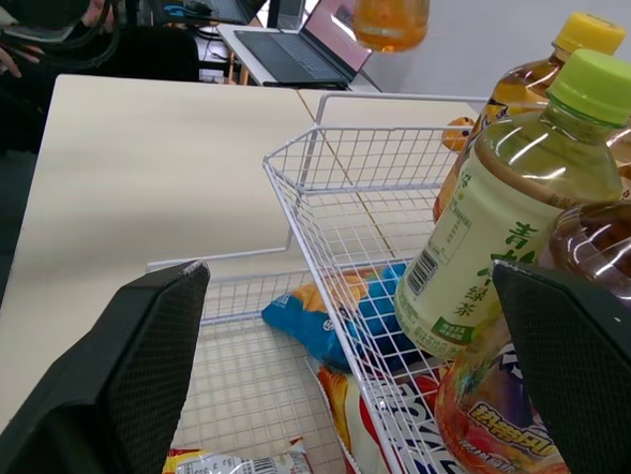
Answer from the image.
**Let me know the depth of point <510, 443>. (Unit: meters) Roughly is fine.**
It's roughly 0.17 m from the lens.

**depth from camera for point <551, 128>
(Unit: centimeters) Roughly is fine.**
Close to 17 cm.

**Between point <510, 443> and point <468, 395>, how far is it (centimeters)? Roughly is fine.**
It comes to 2 cm.

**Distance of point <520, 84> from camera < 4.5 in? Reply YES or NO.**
NO

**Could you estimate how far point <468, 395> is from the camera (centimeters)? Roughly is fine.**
The camera is 18 cm from point <468, 395>.

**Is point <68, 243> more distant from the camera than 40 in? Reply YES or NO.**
NO

